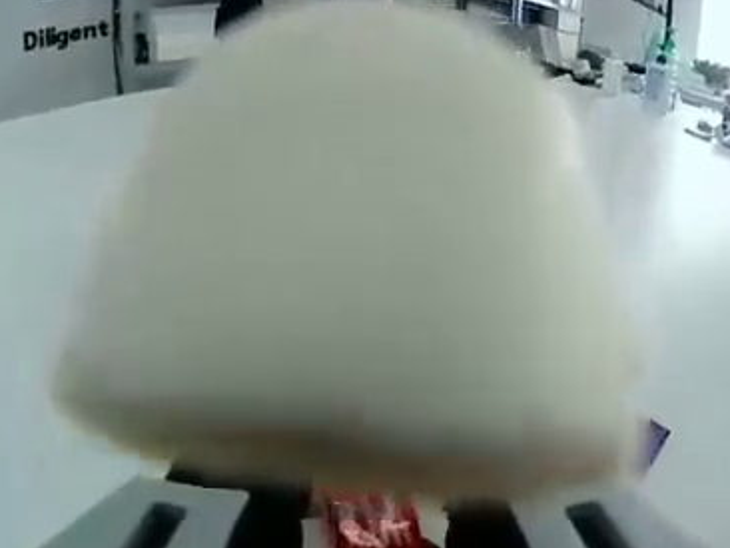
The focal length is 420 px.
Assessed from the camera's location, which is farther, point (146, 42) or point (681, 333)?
point (146, 42)

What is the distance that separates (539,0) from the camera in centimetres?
292.5

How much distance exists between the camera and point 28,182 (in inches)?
13.25

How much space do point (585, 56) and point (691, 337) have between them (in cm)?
150.1

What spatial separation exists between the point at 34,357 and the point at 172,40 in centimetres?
194.3

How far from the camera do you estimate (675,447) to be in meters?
0.136

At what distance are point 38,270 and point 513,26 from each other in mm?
3262

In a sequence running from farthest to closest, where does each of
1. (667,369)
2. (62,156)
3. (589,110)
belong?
(589,110), (62,156), (667,369)

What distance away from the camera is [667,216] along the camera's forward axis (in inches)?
12.91

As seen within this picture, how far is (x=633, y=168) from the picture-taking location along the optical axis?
44.1 centimetres

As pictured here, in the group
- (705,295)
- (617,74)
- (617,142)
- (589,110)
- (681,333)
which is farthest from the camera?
(617,74)

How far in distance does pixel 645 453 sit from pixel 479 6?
13.139 ft

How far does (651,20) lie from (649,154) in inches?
195.36

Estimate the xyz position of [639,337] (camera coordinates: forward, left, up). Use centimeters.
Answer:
(19.7, -15.0, -4.2)

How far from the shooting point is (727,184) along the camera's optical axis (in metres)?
0.423

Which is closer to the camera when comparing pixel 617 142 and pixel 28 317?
pixel 28 317

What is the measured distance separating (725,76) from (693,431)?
12.883 ft

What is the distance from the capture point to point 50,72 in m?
1.604

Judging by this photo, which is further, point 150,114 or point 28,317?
point 150,114

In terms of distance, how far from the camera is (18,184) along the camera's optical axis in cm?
33.2

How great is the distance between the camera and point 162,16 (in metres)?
1.534

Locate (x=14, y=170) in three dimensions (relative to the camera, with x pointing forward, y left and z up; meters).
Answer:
(0.366, 0.424, 0.101)

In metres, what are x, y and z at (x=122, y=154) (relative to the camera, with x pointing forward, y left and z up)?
(0.409, 0.278, 0.125)
